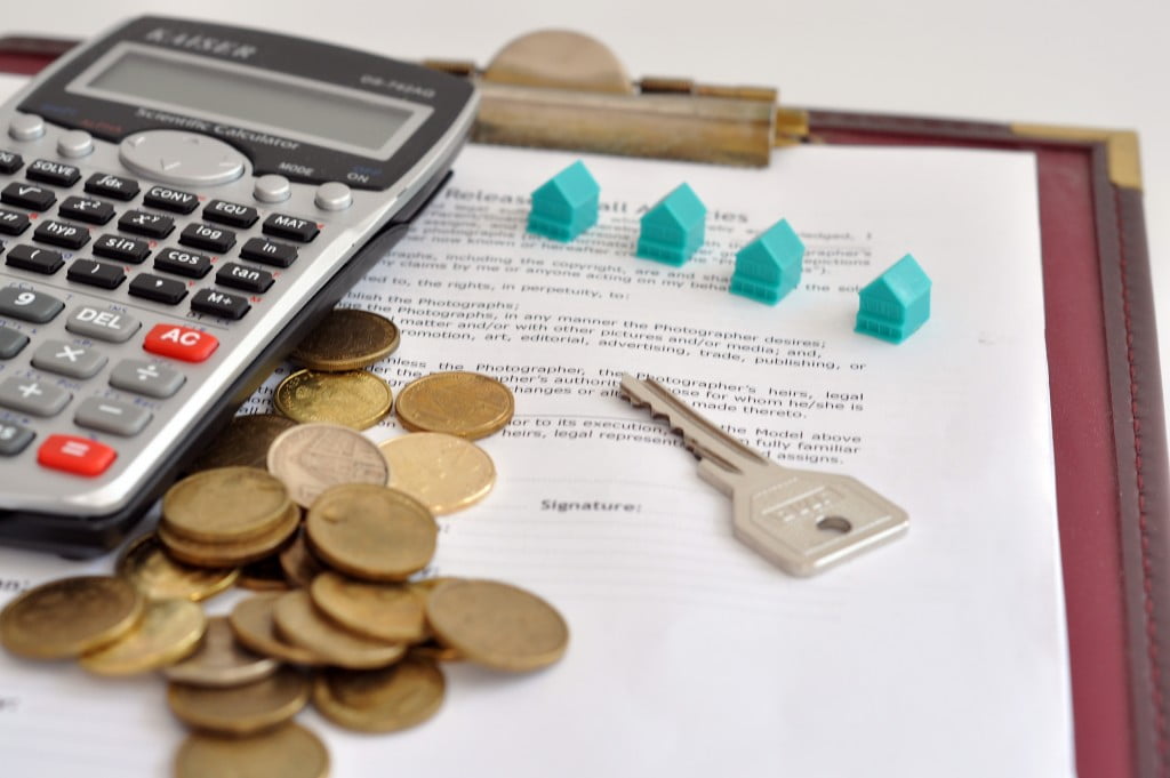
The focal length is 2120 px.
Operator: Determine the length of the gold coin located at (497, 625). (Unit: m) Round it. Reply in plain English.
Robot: The physical length of the gold coin located at (497, 625) comes to roughly 0.02 m.
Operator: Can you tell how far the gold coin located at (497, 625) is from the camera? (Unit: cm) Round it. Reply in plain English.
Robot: From the viewpoint of this photo, the gold coin located at (497, 625) is 29 cm away.
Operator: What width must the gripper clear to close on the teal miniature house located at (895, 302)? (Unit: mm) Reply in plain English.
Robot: The real-world width of the teal miniature house located at (895, 302) is close to 11 mm.
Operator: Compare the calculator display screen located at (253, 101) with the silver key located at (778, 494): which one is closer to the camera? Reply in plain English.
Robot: Between the calculator display screen located at (253, 101) and the silver key located at (778, 494), the one that comes first in depth is the silver key.
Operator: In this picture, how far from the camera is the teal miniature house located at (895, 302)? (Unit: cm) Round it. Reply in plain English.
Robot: In this image, the depth of the teal miniature house located at (895, 302) is roughly 35 cm.
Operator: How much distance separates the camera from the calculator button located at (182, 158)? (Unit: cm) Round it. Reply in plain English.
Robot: The calculator button located at (182, 158) sits 36 cm from the camera.
